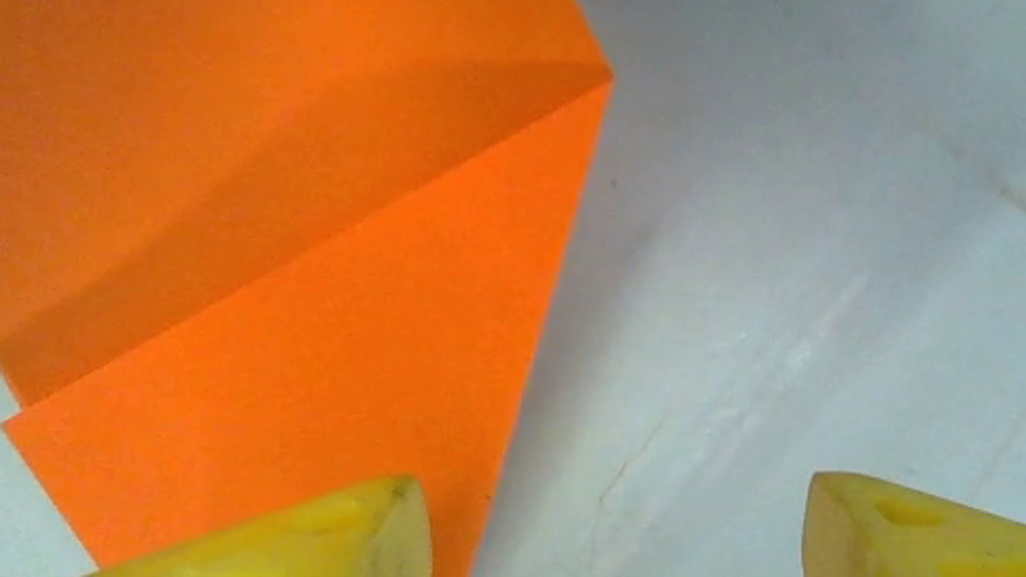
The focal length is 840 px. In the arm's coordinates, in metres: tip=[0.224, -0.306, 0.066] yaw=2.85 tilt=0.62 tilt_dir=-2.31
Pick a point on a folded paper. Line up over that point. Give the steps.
Folded paper: pixel (244, 124)
Where the gripper would land: (528, 443)
Offset right in the picture ≈ -0.043 m
Offset up in the picture ≈ 0.048 m
Picture right, in the arm's axes = (cos(yaw), sin(yaw)) = (cos(2.85), sin(2.85)) = (-0.958, 0.287)
Picture up, in the arm's axes = (-sin(yaw), cos(yaw)) = (-0.287, -0.958)
Move = offset right * picture right + offset up * picture up = -0.043 * (-0.958, 0.287) + 0.048 * (-0.287, -0.958) = (0.027, -0.058) m
Target = tip + move = (0.224, -0.306) + (0.027, -0.058) = (0.251, -0.364) m
Length of the move = sqrt(0.027^2 + (-0.058)^2) = 0.064 m
Lined up to begin with (within 0.02 m)? 0.064 >= 0.02, so no
